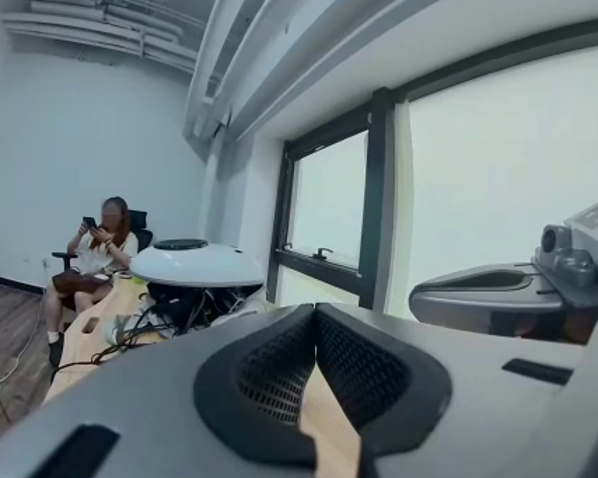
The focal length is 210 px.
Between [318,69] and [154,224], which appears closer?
[318,69]

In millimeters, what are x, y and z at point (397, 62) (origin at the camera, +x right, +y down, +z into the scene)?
(387, -683, 605)

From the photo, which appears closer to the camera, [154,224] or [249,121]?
[249,121]

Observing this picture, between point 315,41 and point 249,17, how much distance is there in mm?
1691

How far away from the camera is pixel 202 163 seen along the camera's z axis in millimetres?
2228

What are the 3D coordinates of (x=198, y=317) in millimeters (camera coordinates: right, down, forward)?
(-285, 229, 571)

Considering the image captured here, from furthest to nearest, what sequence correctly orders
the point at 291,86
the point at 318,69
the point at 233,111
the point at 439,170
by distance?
the point at 233,111
the point at 291,86
the point at 318,69
the point at 439,170

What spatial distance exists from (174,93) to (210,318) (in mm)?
2537

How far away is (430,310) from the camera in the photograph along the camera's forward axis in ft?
0.443

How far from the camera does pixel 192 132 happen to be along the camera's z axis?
204.8 centimetres

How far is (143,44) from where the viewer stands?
127.0cm

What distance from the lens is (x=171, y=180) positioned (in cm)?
206.3

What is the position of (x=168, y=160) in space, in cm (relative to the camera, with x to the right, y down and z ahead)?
(-143.8, -81.4, 200.7)

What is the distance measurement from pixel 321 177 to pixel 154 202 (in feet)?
5.972

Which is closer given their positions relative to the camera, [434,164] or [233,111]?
[434,164]

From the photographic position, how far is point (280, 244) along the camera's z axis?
1.592 metres

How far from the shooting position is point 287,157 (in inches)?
61.49

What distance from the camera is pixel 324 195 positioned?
4.186ft

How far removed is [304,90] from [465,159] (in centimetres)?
79.6

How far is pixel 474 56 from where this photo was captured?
0.457 m

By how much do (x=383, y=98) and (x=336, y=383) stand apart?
41.63 inches

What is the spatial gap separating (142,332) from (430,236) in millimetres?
1031

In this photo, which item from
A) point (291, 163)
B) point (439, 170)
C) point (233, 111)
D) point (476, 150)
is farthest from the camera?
point (233, 111)
